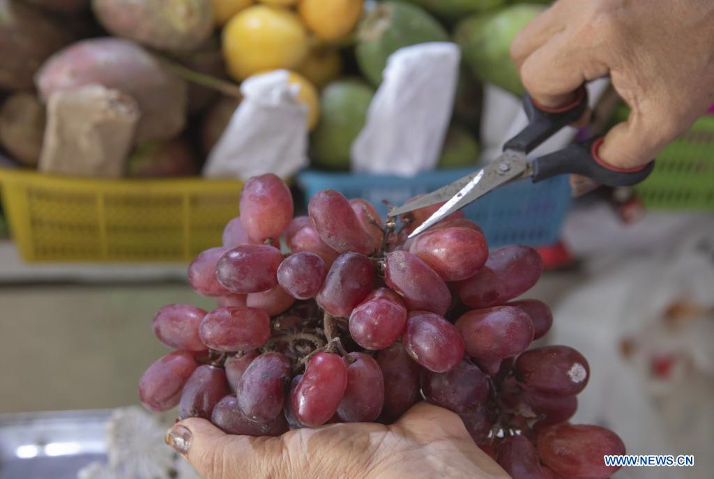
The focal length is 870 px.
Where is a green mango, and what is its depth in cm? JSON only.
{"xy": [339, 122], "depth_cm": 86.9}
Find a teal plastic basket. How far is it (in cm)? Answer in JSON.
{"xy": [489, 210], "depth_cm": 87.9}
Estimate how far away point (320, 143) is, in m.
0.887
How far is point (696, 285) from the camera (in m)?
0.943
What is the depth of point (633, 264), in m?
0.975
